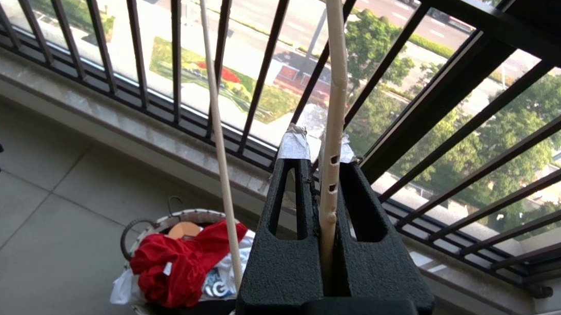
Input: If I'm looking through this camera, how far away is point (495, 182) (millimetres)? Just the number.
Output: 913
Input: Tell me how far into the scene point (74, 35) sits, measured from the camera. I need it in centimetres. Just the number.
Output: 109.7
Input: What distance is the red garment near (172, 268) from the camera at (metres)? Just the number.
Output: 0.876
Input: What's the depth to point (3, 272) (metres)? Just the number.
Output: 1.170
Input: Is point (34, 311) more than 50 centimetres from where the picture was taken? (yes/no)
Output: Yes.
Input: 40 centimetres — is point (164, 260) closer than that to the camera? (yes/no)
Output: No.
